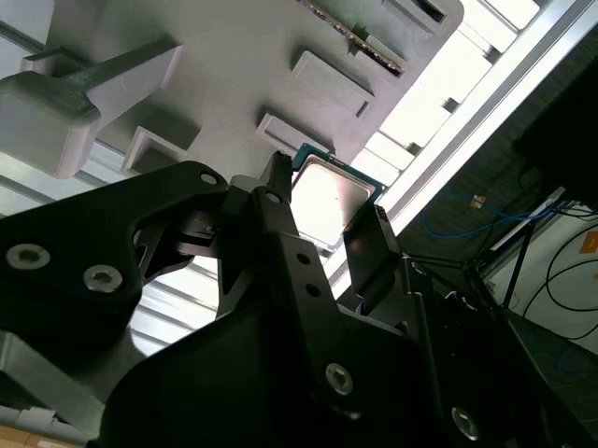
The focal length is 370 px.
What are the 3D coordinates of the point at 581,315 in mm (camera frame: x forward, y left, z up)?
(1401, -1086, -361)

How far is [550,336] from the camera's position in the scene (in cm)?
164.3

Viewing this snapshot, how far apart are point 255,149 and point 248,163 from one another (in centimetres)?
1.3

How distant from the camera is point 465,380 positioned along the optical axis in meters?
0.08

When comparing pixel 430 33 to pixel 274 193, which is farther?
pixel 430 33

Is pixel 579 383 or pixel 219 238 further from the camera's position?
pixel 579 383

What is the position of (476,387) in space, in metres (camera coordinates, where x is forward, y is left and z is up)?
(0.077, -0.038, -0.035)

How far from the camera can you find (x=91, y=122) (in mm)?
130

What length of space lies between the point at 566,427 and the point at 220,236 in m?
0.10

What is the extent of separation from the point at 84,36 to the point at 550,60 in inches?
12.20

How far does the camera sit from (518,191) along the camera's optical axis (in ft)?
4.18

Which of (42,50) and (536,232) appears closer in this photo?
(42,50)

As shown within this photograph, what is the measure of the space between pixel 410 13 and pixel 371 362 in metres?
0.20

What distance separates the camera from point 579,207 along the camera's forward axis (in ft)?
3.63

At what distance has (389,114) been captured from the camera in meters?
0.26

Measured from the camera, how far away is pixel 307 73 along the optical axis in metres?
0.24

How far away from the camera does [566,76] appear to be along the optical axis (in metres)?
1.06

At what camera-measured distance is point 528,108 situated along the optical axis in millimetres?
1120

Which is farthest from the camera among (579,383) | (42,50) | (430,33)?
(579,383)

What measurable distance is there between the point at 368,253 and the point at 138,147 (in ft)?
0.57

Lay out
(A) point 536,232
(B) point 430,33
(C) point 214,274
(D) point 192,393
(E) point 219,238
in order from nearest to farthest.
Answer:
(D) point 192,393
(E) point 219,238
(B) point 430,33
(C) point 214,274
(A) point 536,232

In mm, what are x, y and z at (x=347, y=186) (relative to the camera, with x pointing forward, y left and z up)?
(143, -19, 14)
